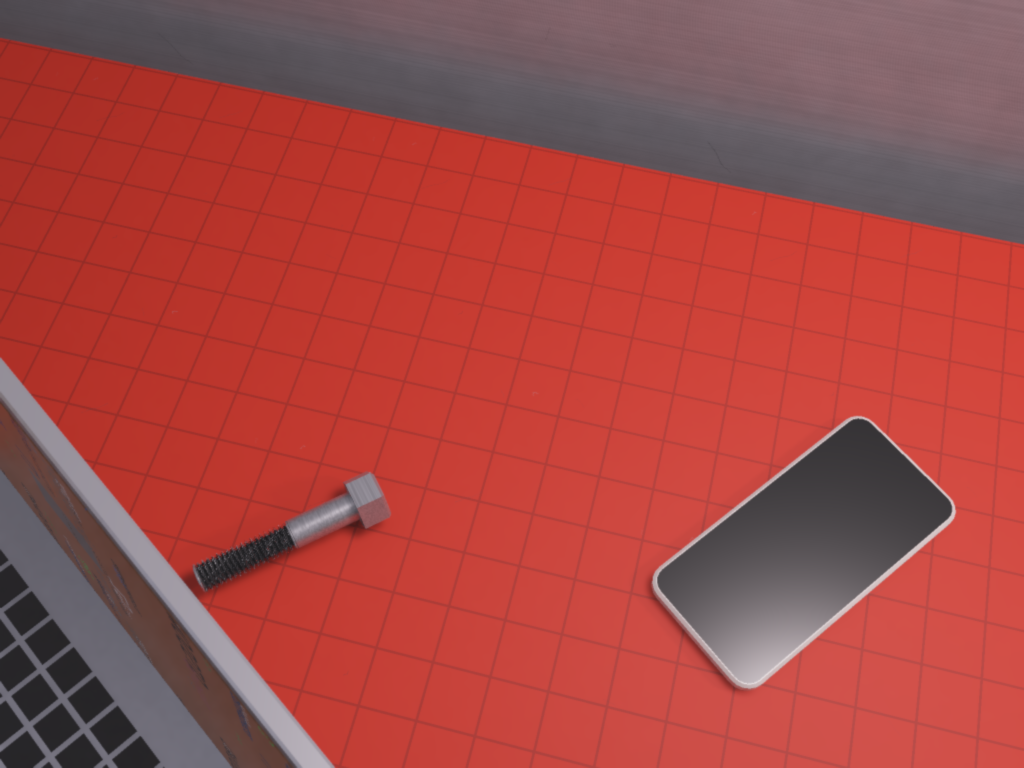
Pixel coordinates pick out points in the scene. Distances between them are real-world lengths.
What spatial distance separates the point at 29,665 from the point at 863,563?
41.4cm

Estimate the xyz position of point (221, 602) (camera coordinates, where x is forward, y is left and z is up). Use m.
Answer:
(0.590, 0.147, -0.110)

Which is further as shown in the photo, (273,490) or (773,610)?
(273,490)

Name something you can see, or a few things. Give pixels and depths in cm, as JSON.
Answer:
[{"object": "phone", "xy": [801, 551], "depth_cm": 59.4}]

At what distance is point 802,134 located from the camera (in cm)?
72.2

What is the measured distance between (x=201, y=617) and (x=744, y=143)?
1.668 feet

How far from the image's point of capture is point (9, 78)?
74.7 cm

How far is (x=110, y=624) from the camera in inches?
22.52

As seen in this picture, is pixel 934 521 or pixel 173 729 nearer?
pixel 173 729

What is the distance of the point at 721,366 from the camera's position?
0.652 m

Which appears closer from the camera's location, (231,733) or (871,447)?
(231,733)

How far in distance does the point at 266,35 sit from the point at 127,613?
16.75 inches

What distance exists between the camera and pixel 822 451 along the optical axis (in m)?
0.619

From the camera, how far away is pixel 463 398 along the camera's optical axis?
64.3 cm

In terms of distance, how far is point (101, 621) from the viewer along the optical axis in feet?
1.879

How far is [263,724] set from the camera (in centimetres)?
34.1

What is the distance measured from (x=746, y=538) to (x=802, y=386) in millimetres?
101

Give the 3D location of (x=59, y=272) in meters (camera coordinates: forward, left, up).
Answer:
(0.680, 0.264, 0.065)
